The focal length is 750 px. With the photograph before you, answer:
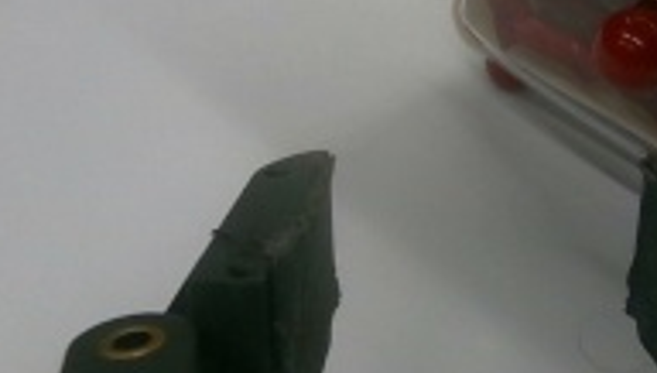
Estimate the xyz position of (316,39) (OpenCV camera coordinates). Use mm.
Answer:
(-3, -48, 240)

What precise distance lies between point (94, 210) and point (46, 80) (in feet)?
0.179

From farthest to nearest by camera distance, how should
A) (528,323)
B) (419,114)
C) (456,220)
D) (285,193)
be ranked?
(419,114) > (456,220) > (528,323) > (285,193)

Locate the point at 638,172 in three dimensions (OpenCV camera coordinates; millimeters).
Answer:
(87, -4, 201)

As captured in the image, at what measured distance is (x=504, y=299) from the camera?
0.172 meters

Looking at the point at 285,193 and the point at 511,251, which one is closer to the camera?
the point at 285,193

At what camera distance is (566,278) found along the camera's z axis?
6.95 inches

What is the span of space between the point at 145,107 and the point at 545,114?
0.381ft

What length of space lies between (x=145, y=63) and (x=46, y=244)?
7.0 centimetres

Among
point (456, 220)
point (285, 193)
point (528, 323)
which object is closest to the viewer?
point (285, 193)

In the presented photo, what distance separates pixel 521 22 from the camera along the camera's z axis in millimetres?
186

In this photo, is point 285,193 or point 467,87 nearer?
point 285,193

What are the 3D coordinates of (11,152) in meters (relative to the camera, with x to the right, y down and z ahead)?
(-0.081, -0.009, 0.203)

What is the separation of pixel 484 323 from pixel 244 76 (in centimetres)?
10.5

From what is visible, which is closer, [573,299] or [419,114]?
[573,299]

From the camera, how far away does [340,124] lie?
0.213m

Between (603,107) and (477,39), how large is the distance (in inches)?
1.65

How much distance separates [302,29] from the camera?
244 millimetres

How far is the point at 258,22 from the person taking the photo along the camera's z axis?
24.6cm

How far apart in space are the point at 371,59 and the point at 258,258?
0.166 meters

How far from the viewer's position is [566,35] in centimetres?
17.7

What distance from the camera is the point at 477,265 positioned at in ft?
0.588

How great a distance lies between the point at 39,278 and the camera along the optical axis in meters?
0.176
